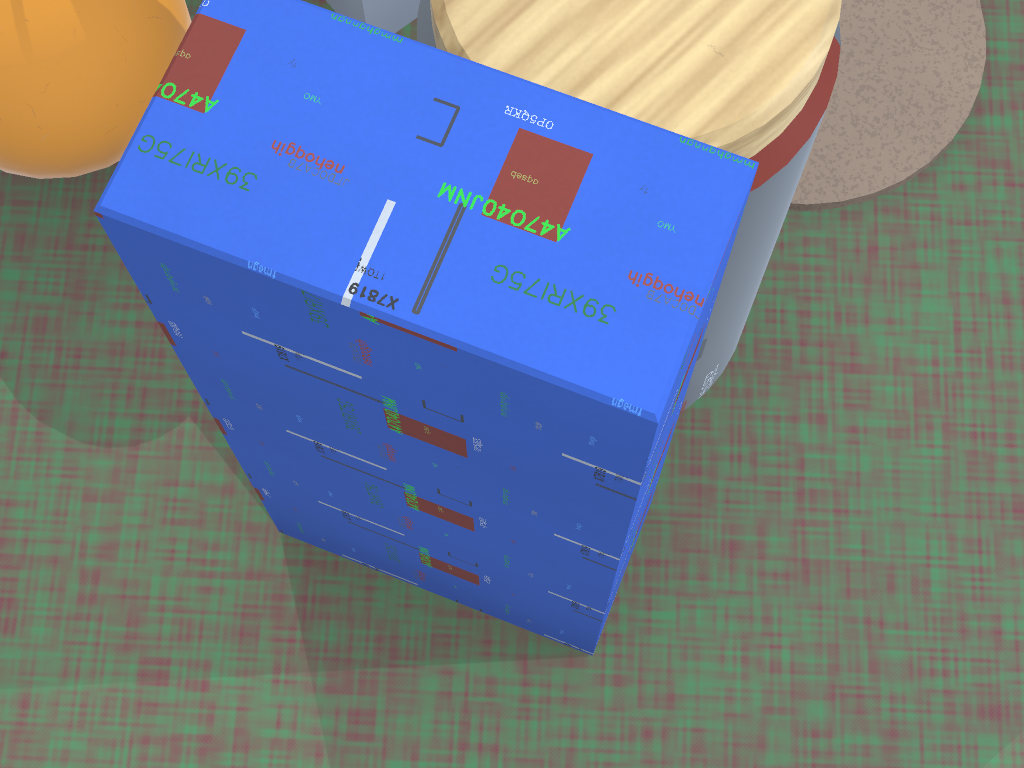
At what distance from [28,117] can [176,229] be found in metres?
0.178

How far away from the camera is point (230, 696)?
386 mm

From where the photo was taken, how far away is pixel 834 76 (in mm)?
288

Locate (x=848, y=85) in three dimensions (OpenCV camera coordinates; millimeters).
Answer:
(86, -77, 430)

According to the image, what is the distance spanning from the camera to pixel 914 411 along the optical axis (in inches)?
16.02

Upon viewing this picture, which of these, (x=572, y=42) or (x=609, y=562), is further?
(x=609, y=562)

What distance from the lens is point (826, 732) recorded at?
1.256 feet

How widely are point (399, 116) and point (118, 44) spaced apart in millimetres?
177

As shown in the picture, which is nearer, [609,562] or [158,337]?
[609,562]

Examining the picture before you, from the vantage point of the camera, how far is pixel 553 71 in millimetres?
267

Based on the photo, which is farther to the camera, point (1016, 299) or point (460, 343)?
point (1016, 299)

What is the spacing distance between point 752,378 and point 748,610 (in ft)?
0.188

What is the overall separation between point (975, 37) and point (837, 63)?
16.2 cm

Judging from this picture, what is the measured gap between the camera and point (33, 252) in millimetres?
420

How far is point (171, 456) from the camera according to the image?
0.404m

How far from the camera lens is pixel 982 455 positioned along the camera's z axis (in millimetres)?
403

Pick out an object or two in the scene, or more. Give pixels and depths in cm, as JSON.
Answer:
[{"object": "box", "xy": [426, 299], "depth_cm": 21.6}]

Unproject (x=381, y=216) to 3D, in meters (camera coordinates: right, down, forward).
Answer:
(-0.017, -0.022, 0.220)
